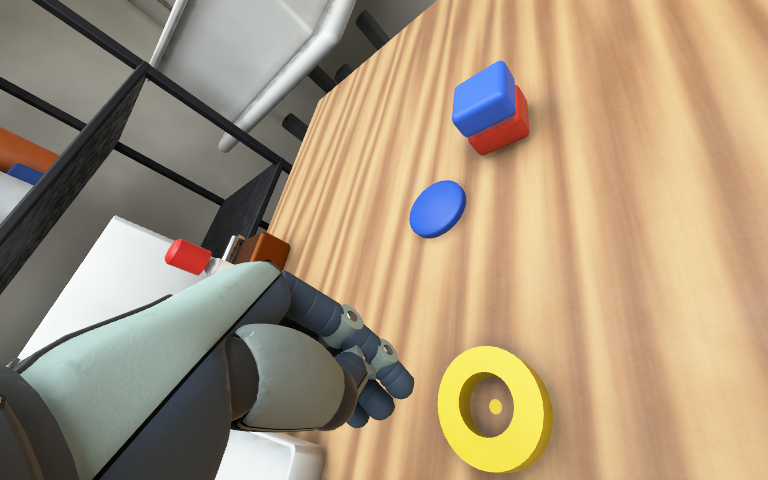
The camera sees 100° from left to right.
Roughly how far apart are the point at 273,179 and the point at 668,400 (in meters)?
1.422

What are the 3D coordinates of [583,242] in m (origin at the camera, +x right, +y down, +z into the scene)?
(0.132, 0.002, 0.213)

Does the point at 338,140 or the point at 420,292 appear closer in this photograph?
the point at 420,292

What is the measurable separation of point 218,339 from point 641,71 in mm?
322

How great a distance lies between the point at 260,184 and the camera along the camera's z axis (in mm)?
1475

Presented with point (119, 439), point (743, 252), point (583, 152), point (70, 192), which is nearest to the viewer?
point (119, 439)

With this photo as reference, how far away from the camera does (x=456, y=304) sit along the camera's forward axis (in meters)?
0.258

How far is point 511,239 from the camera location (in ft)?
0.824

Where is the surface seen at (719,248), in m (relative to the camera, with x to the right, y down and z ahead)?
(0.172, 0.004, 0.165)

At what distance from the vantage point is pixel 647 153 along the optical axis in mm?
211

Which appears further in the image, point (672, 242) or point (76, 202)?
point (76, 202)

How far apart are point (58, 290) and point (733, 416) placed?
2.174m

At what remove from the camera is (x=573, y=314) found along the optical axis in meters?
0.197

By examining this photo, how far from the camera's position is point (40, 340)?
700 millimetres

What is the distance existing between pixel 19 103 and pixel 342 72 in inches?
63.08

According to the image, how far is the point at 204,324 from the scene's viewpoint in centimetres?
7.0

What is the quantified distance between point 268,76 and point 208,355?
144.5 centimetres

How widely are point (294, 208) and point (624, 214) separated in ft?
1.669

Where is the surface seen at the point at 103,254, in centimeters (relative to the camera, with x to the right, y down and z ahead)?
(-70.4, 3.6, 80.8)

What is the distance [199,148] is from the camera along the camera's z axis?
2135 mm

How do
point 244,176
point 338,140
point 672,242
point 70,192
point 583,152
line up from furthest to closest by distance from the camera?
1. point 244,176
2. point 70,192
3. point 338,140
4. point 583,152
5. point 672,242

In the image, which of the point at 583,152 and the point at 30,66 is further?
the point at 30,66

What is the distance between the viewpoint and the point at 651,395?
0.516ft
